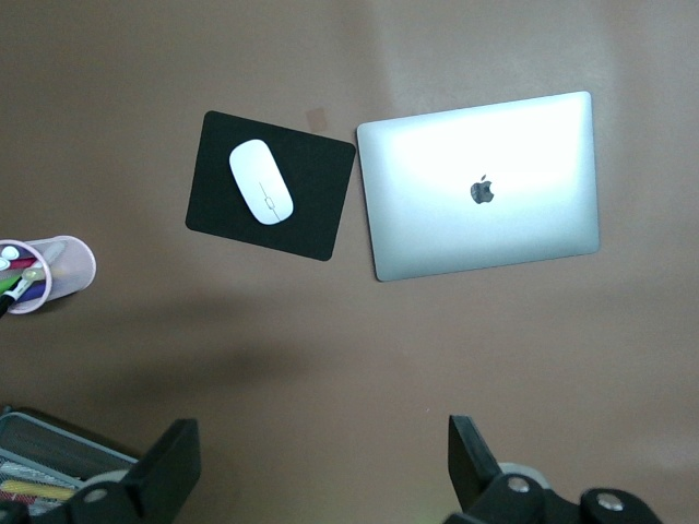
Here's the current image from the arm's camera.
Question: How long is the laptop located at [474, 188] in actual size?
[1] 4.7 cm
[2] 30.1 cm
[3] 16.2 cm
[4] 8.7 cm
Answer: [2]

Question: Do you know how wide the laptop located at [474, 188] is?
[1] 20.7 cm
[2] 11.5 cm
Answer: [1]

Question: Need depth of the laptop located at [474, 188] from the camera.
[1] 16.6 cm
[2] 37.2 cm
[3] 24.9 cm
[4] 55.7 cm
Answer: [4]

